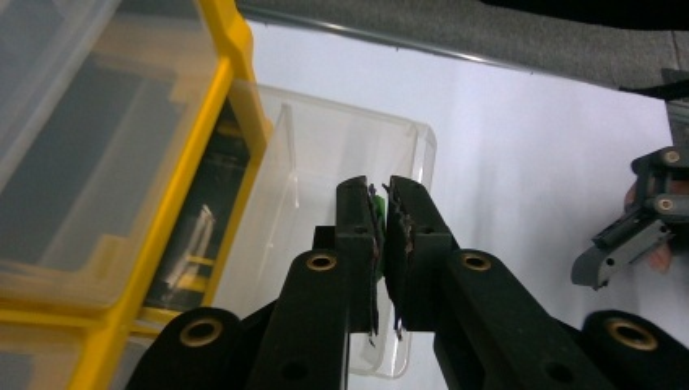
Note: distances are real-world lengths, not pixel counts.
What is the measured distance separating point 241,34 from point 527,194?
237 mm

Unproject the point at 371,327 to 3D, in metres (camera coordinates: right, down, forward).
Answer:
(0.006, 0.030, 0.081)

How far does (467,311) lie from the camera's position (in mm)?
63

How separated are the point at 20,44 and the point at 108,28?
32mm

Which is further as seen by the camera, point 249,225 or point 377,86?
point 377,86

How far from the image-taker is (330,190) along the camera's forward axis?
26.7cm

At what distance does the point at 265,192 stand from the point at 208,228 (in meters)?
0.07

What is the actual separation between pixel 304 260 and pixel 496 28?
1.36m

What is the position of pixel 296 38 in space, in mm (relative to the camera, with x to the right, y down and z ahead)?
(-45, -148, 330)

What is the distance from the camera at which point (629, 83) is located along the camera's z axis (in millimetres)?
1147

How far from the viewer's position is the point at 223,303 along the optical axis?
0.15 meters

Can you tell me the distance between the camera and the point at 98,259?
108 mm

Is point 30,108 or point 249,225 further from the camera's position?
point 249,225

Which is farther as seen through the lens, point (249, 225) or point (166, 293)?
point (166, 293)

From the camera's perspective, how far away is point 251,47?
17.1 centimetres

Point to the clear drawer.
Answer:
(342, 138)

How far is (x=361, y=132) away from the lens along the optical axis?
0.631 ft

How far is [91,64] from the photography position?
0.295 feet
